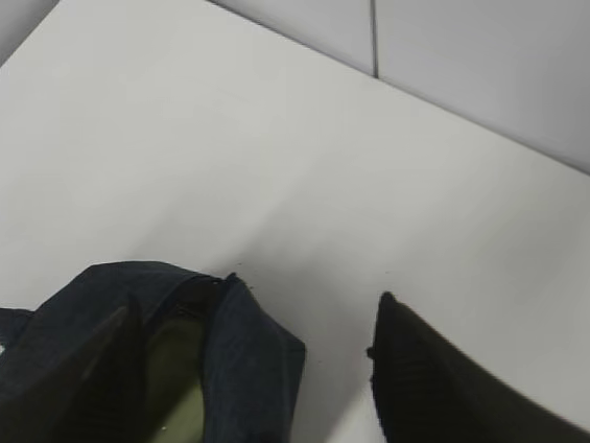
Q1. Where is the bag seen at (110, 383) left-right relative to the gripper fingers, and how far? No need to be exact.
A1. 3 centimeters to the left.

